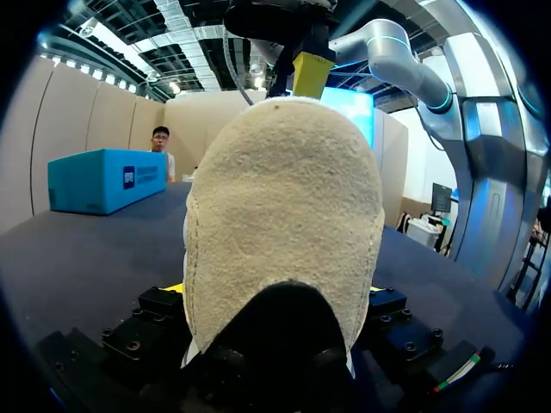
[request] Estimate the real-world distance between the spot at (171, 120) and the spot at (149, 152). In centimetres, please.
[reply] Approximately 234.6 centimetres.
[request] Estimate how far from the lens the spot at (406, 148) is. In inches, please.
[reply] Approximately 91.2 inches.
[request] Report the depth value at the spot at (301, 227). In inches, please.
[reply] Approximately 2.0 inches.
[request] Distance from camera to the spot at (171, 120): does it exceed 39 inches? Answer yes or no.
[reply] Yes.
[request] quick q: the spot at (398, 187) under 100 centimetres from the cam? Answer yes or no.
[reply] No.
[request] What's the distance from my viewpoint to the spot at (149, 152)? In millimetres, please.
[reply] Approximately 443 millimetres.
